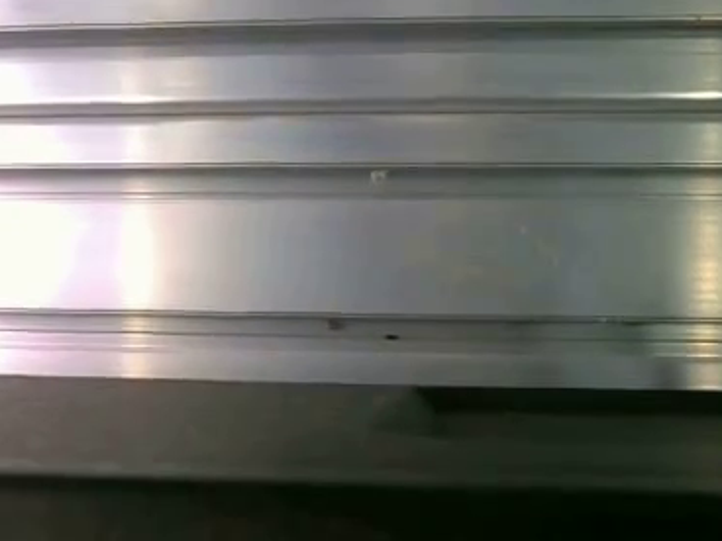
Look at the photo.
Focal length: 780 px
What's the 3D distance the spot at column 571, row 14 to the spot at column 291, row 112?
8.0 centimeters.
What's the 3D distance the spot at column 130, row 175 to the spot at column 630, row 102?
14.5 centimeters.
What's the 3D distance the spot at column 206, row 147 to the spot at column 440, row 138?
6.6 centimeters.
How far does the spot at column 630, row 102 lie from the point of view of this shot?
21.4 centimeters.
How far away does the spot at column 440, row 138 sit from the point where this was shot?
22.0 centimeters.
